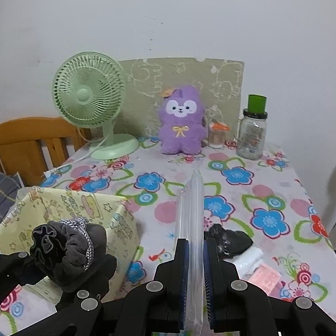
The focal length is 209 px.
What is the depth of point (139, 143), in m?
0.671
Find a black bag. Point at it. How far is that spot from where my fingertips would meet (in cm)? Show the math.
Where the fingertips would meet: pixel (195, 250), depth ~ 12.9 cm
Black bag: pixel (232, 240), depth ~ 31.3 cm
Forward = object depth - fingertip depth = 31.3 - 12.9 = 18.4 cm
Right of the fingertips ~ 5.7 cm
Down from the fingertips ~ 3.7 cm
Distance = sqrt(forward**2 + right**2 + down**2) = sqrt(18.4**2 + 5.7**2 + 3.7**2) = 19.6 cm
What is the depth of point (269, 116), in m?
0.655
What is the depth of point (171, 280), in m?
0.083
